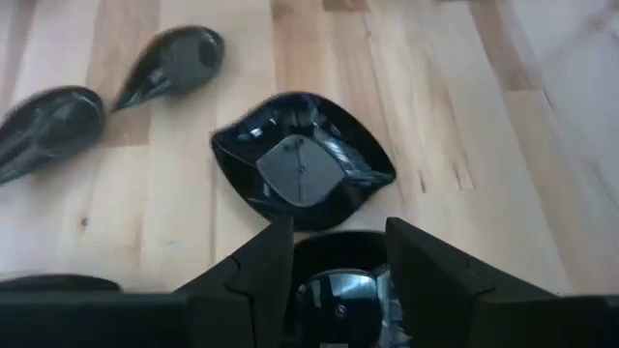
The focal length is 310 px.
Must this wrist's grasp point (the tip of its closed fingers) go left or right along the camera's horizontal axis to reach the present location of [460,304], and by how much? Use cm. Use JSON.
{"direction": "right", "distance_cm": 1.9}

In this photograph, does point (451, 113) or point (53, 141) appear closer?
point (53, 141)

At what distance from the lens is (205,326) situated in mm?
39

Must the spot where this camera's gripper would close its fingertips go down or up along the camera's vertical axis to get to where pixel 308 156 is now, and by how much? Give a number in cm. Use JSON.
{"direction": "up", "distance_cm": 3.0}

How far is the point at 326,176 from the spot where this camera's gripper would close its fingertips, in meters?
0.08

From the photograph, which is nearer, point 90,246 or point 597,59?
point 90,246

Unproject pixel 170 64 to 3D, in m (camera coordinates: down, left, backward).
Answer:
(-0.077, 0.096, -0.215)

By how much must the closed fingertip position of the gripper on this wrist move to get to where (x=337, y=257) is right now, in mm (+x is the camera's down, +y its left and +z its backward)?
(25, -3, -56)

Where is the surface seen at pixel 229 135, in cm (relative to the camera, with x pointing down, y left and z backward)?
(-2.4, 4.8, -18.8)

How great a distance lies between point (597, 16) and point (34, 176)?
1.533 feet

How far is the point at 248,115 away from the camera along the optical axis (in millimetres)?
193

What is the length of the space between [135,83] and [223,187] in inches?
3.43

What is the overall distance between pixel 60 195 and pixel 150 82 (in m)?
0.09

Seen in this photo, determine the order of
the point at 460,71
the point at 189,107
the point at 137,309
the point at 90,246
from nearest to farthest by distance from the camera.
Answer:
the point at 137,309 → the point at 90,246 → the point at 189,107 → the point at 460,71

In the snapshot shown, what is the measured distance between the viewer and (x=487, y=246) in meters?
0.20

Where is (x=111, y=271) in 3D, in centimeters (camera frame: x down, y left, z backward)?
(5.5, 11.4, -17.9)

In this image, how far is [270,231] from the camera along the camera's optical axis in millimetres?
92

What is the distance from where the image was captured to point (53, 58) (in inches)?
8.91

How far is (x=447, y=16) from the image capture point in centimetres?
27.2

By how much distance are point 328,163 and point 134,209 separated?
12.2cm

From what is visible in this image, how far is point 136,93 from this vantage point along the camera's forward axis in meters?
0.20

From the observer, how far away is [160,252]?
18.5 centimetres

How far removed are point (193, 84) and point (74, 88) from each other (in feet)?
0.25

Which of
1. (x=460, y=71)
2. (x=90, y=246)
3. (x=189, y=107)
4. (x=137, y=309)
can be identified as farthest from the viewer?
(x=460, y=71)

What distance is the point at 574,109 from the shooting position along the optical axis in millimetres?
246

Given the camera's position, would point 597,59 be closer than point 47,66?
No

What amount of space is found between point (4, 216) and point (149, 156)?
8.7 cm
